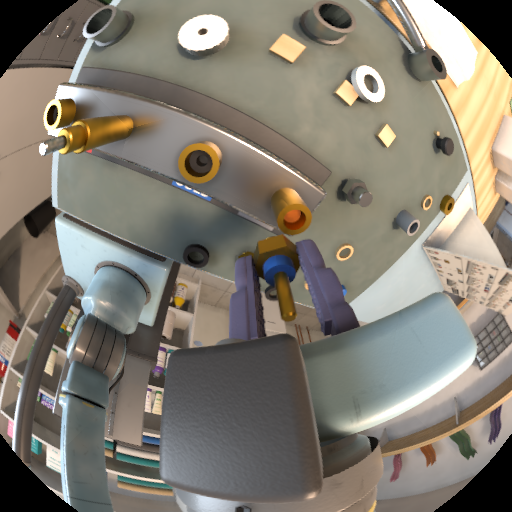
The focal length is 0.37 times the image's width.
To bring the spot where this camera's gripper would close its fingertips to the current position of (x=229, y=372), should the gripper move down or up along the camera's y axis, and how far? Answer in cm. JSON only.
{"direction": "down", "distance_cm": 1.8}

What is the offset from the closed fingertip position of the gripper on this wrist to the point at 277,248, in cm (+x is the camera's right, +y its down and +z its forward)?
(1.2, -0.9, -1.6)

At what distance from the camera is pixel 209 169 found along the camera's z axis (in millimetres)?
127

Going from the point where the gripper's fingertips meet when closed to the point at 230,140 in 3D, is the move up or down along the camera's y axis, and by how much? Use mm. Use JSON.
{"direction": "up", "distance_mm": 93}

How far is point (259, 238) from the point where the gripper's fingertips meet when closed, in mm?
124

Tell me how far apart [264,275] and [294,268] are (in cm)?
1.7

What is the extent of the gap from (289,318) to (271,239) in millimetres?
48

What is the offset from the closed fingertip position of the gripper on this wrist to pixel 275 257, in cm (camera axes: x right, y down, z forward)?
(1.1, -0.4, -1.5)

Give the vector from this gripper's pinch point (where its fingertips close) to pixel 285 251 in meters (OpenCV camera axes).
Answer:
(0.016, -0.007, -0.015)

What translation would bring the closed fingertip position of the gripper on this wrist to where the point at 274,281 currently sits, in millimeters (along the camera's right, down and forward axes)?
(10, 9, -17)

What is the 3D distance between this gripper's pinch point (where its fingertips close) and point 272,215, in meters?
0.068

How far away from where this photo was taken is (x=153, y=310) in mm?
448

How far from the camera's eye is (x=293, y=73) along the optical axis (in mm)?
116

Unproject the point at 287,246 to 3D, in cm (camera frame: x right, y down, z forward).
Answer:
(1.7, -0.5, 10.2)

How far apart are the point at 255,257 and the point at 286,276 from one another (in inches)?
0.93

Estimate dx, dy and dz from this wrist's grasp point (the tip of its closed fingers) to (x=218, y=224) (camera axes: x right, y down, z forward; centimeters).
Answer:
(-4.6, -4.3, 10.3)

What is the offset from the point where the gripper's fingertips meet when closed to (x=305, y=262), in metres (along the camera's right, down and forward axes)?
(0.026, -0.001, -0.023)

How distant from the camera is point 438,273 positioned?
0.347 m

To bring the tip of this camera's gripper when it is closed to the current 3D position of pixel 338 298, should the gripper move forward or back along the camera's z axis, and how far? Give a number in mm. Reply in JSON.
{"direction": "back", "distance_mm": 45}

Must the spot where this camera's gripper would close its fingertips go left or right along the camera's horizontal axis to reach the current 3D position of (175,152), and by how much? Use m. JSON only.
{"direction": "left", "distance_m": 0.064}
